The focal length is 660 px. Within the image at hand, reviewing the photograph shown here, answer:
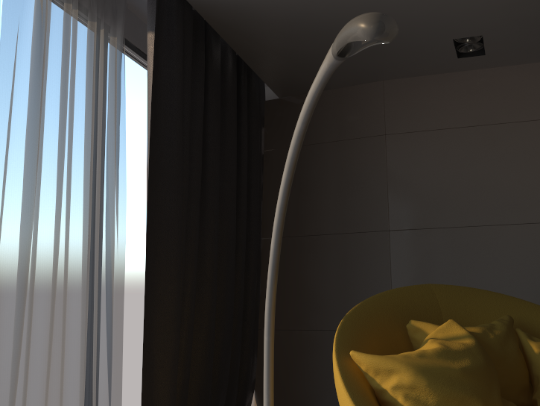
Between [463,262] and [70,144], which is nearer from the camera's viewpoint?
[70,144]

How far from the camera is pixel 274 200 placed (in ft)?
16.8

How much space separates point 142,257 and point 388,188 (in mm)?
1773

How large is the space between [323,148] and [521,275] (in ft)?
5.54

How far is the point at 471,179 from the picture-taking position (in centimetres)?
445

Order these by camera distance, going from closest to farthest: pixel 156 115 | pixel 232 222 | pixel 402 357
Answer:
pixel 402 357
pixel 156 115
pixel 232 222

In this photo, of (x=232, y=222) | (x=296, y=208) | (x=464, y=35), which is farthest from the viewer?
(x=296, y=208)

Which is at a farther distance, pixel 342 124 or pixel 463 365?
pixel 342 124

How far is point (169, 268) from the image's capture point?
11.1 ft

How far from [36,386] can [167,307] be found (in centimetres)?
70

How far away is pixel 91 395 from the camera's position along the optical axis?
3340 mm

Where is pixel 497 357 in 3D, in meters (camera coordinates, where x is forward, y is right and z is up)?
(2.76, 0.97, -0.66)

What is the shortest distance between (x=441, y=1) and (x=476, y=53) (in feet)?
3.10

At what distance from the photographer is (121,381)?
12.0 ft

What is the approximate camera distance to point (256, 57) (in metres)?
4.29

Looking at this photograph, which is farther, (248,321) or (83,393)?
(248,321)

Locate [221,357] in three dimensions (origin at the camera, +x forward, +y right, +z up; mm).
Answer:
(4251, -309, -987)

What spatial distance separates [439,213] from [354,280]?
767mm

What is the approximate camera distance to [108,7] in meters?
3.68

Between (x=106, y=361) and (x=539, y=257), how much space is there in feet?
9.09

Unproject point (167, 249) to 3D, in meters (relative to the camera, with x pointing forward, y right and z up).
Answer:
(3.40, -0.52, -0.24)

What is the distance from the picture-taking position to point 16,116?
2914 mm

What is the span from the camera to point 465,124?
451 centimetres
